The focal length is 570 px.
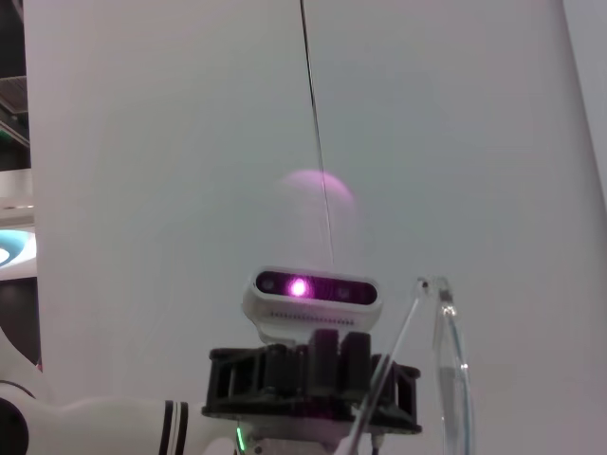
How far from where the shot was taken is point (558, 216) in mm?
831

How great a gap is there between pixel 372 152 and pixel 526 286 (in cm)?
29.0

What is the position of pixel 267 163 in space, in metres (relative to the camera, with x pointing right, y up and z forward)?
(-0.061, 0.095, 0.830)

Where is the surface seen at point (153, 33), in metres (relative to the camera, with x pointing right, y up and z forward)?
(-0.231, 0.288, 0.852)

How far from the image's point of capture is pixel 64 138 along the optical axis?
0.840 metres

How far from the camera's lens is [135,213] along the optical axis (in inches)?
32.42

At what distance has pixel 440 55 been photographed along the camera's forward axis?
33.35 inches

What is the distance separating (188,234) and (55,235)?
188 millimetres

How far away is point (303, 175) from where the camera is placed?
32.60 inches

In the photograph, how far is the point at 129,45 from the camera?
852 mm

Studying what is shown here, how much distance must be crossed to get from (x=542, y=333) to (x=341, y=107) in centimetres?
42.7

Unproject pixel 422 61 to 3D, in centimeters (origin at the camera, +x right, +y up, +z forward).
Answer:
(16.5, 24.6, 84.6)

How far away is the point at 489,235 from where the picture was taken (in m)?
0.824

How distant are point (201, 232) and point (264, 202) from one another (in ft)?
0.325

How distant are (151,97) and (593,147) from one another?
645mm

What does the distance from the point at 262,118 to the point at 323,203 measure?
0.154 m

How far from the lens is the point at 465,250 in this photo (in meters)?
0.821

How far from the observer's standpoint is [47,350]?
79.7 cm
